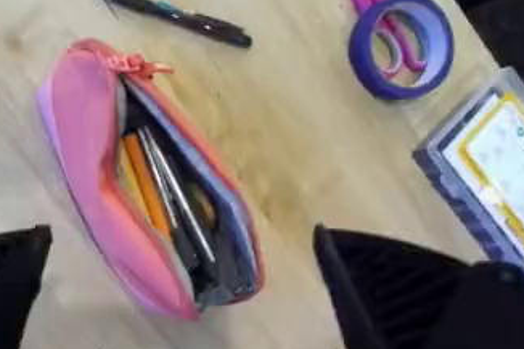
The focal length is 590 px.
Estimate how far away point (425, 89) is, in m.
0.55
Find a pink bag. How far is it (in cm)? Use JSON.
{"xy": [100, 97], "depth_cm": 39.6}
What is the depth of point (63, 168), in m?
0.46
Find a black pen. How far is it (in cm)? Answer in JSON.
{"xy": [214, 28], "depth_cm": 51.0}
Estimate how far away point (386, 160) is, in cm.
56.0
